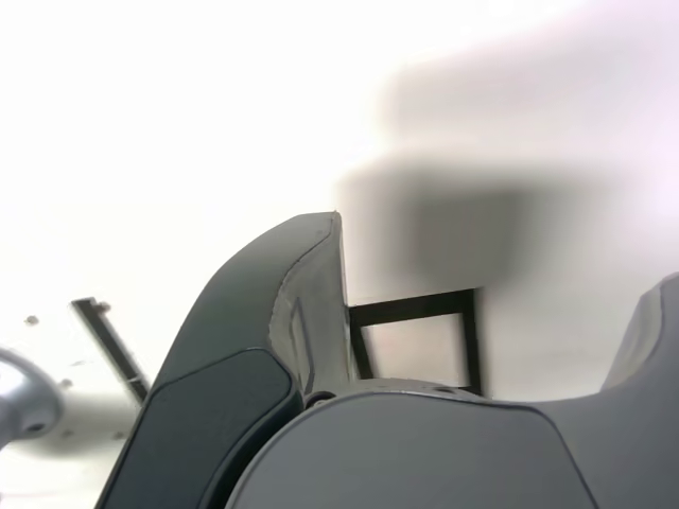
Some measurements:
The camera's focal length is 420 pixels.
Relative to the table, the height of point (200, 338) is 6.8 inches.
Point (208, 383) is 7.2 inches above the table.
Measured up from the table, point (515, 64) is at 0.0 inches.
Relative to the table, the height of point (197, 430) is 7.5 inches.
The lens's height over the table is 9.1 inches.
